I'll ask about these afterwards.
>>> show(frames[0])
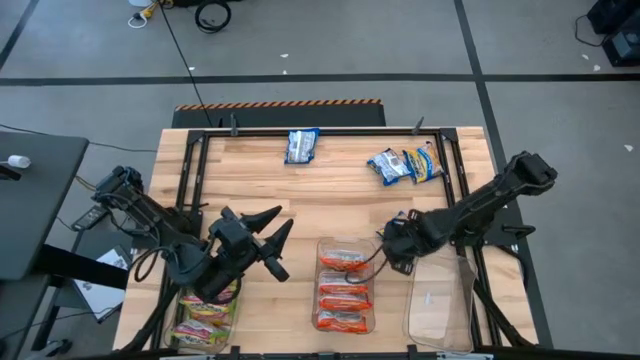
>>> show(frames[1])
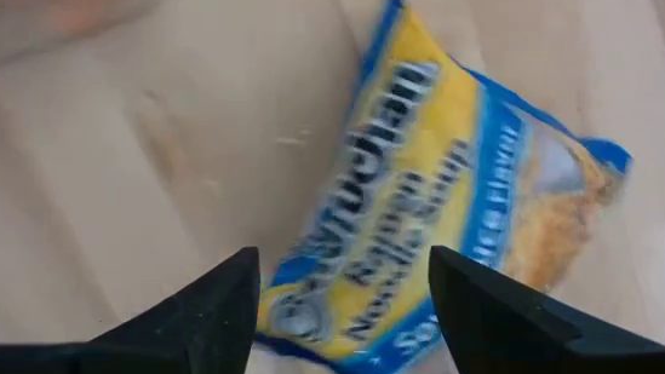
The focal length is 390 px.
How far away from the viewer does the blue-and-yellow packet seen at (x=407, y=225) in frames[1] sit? 12.6 cm
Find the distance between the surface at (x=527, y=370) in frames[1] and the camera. 6.9 cm
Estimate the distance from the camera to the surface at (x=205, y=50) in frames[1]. 15.0 cm
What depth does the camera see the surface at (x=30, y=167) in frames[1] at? 14.8 cm
